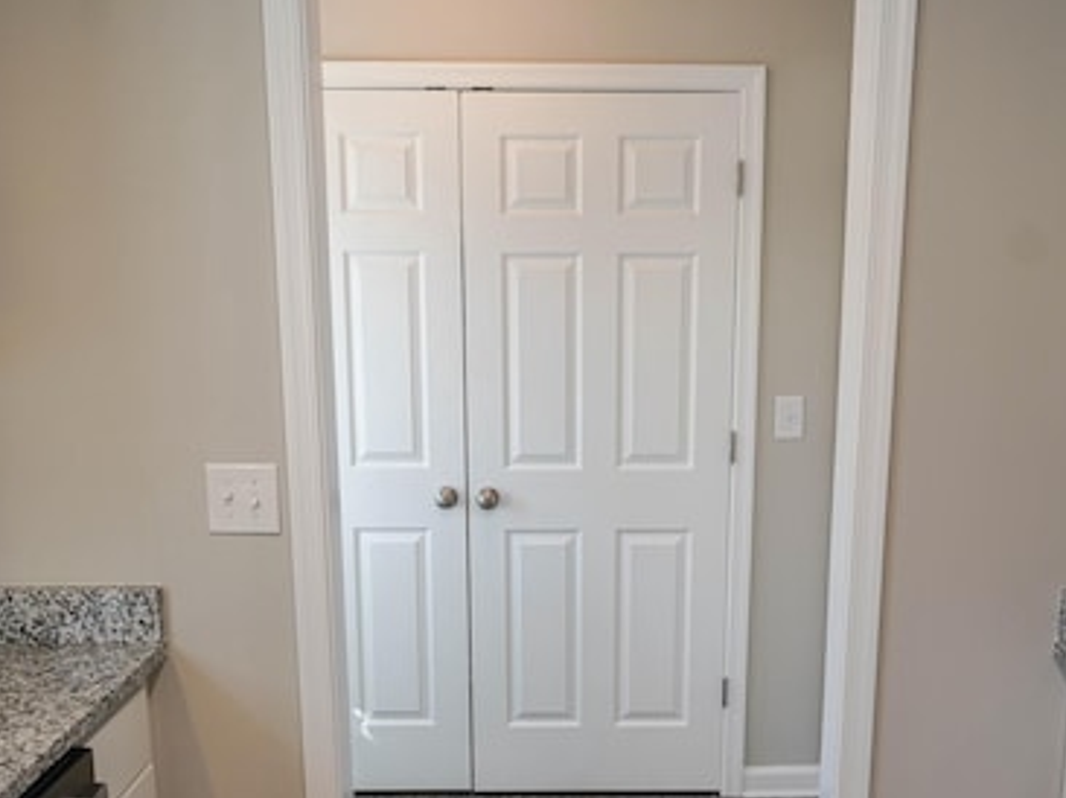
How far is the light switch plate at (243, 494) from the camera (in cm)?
172.1
